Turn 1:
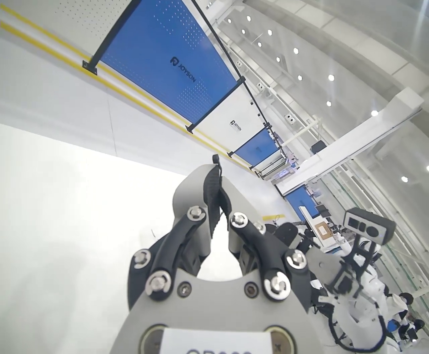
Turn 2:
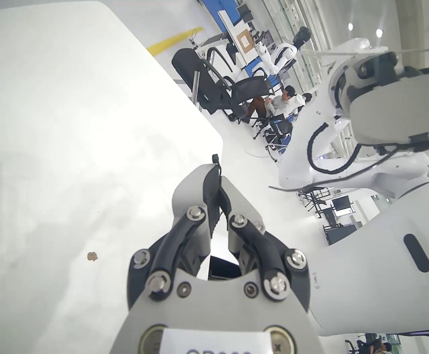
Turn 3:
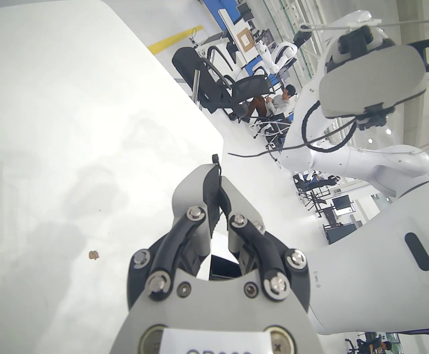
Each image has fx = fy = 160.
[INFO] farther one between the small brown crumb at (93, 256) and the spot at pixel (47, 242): the small brown crumb at (93, 256)
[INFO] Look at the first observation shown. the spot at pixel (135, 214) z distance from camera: 0.33 meters
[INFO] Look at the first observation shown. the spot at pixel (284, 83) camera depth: 5.46 meters
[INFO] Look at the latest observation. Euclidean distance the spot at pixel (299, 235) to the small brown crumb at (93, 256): 4.29 meters
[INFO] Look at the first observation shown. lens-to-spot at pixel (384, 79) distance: 3.21 meters
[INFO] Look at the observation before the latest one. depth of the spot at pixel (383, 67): 0.10 meters
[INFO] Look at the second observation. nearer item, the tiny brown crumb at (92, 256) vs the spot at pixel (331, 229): the tiny brown crumb at (92, 256)
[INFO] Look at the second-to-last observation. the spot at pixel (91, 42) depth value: 0.33 meters
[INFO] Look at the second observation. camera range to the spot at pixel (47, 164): 0.21 meters
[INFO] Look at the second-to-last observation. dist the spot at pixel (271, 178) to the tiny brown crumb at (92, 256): 3.78 meters
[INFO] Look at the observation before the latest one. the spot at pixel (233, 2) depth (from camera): 3.64 meters
